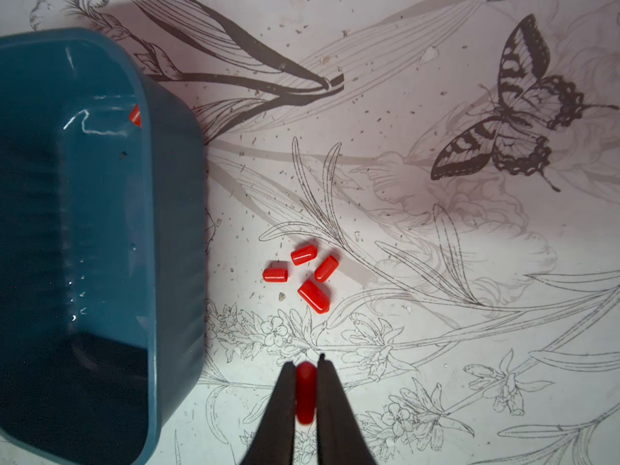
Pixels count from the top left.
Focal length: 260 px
1. Can you tell me whether the point at (x=121, y=317) or the point at (x=292, y=266) is closer to the camera?
the point at (x=292, y=266)
2. If I'm looking through this camera, how far away is the point at (x=127, y=207) (meters)?
approx. 0.214 m
3. I need to know which is nearer the camera, the point at (x=369, y=423) or the point at (x=54, y=272).
the point at (x=369, y=423)
4. how far the point at (x=54, y=272) from the point at (x=127, y=207)
Use meters.
approx. 0.090 m
5. Where along the depth axis is the point at (x=332, y=163), counting from the camera (meters)?
approx. 0.174 m
6. What's the depth of the point at (x=253, y=44) in this frame (meters)?
approx. 0.177 m
